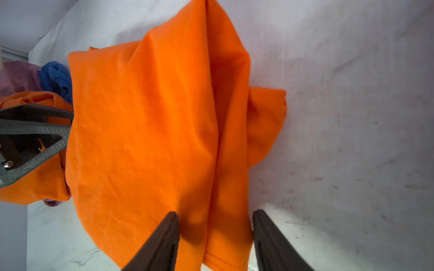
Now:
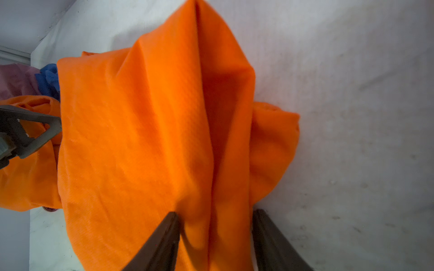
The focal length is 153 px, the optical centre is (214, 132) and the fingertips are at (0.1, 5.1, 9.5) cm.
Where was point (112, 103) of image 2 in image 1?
[123, 88]
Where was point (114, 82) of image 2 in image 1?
[126, 69]
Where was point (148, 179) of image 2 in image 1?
[153, 158]
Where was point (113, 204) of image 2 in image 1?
[121, 183]
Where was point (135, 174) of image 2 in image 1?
[141, 154]
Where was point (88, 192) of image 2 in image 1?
[98, 174]
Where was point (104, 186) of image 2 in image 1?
[113, 167]
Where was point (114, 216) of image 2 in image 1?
[125, 193]
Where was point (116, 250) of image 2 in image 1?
[125, 223]
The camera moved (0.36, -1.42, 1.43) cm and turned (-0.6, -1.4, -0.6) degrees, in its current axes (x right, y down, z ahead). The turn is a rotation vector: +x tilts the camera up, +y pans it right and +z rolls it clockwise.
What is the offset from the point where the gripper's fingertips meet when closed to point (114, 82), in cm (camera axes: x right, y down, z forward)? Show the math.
Match in image 1: (126, 69)
Lens distortion: small
Corrected for the turn = (126, 69) rotated by (0.6, 1.4, 0.6) degrees = (131, 67)
Parallax in x = 131 − 114 = 17 px
Pixels from centre = 131 − 214 = -83 px
Depth = (focal length × move right − pixels from centre × move ahead) / parallax = (153 × 0.36 − (-83) × 1.43) / 17 = (55.08 − (-118.69)) / 17 = 173.77 / 17 = 10.2 cm
Right of the camera ≈ -6.7 cm
Down from the camera ≈ -3.1 cm
From the fingertips = (right, down, depth) − fingertips = (-6.7, -3.1, 10.2) − (0.1, 5.1, 9.5) = (-6.8, -8.2, 0.7) cm
If I closed now, would that point be between the fingertips? no
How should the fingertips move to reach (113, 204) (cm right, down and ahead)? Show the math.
Match in image 1: (121, 183)
Lens distortion: small
Corrected for the turn = (121, 183) rotated by (0.6, 1.4, 0.6) degrees = (126, 180)
Parallax in y = 180 − 204 = -24 px
Pixels from centre = 180 − 132 = 48 px
Depth = (focal length × move down − pixels from centre × move ahead) / parallax = (153 × (-1.42) − 48 × 1.43) / (-24) = (-217.26 − 68.64) / (-24) = -285.9 / (-24) = 11.9 cm
Right of the camera ≈ -7.9 cm
Down from the camera ≈ 5.3 cm
From the fingertips = (right, down, depth) − fingertips = (-7.9, 5.3, 11.9) − (0.1, 5.1, 9.5) = (-8.0, 0.2, 2.4) cm
If I closed now, would that point be between the fingertips? no
